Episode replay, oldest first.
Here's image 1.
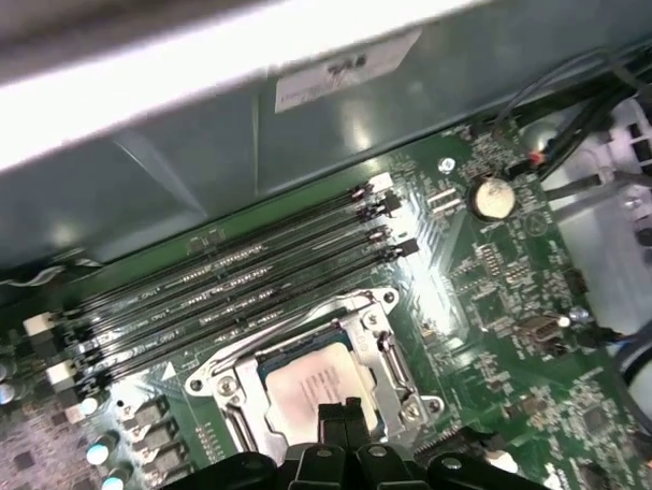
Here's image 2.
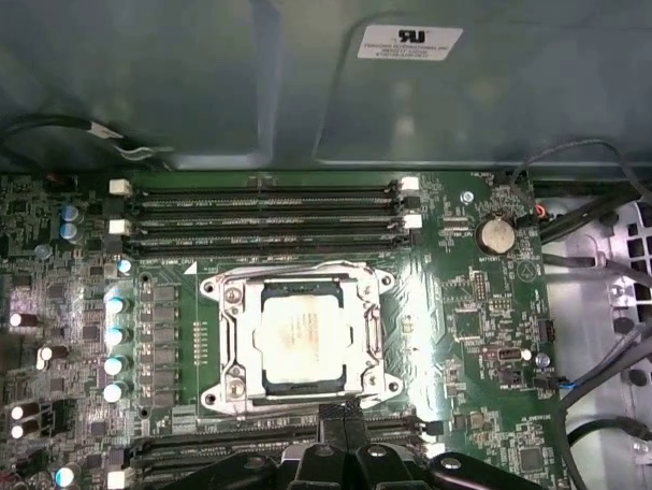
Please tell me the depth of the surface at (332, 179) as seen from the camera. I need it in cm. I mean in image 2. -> approximately 23.8 centimeters
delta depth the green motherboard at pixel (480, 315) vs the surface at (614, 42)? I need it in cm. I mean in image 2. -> approximately 9.8 centimeters
